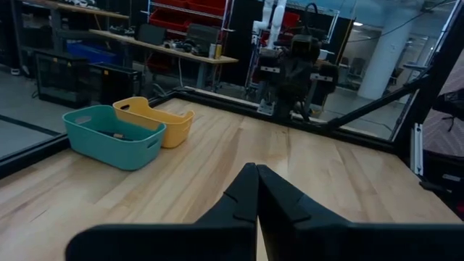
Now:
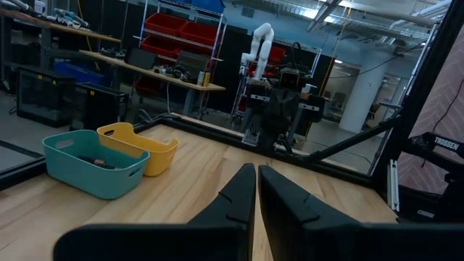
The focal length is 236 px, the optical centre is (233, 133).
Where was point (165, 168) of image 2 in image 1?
[182, 140]
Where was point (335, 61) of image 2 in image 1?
[354, 23]
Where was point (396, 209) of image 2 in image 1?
[420, 174]
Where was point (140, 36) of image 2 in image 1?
[147, 11]
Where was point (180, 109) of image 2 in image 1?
[193, 84]
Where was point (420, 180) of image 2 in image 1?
[446, 145]
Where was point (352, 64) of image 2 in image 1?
[373, 25]
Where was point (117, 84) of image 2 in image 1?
[129, 62]
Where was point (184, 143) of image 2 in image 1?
[200, 116]
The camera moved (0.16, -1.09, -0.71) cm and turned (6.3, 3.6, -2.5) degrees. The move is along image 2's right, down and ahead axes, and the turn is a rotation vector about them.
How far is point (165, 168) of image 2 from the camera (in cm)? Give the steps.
In image 1: (182, 140)
Lens distortion: small
With the camera's turn undone = (182, 140) rotated by (-6.3, -3.6, 2.5) degrees = (165, 164)
Disparity in y = 164 − 168 = -4 px, too small to triangulate
Depth ≈ 49.7 cm
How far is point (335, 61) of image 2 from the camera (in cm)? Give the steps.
In image 1: (354, 23)
Lens distortion: small
With the camera's turn undone = (354, 23) rotated by (-6.3, -3.6, 2.5) degrees = (335, 60)
Disparity in y = 60 − 61 = -1 px, too small to triangulate
Depth ≈ 408.3 cm
